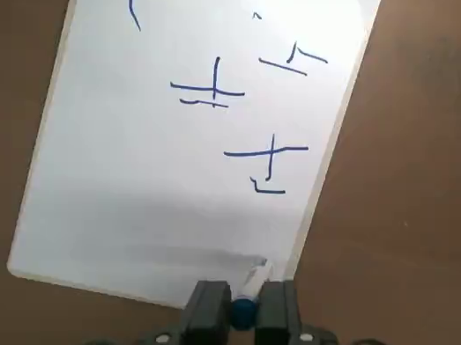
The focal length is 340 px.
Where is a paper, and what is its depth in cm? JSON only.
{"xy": [185, 136], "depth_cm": 26.6}
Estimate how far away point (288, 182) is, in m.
0.287
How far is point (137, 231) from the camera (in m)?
0.270
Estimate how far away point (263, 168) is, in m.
0.281
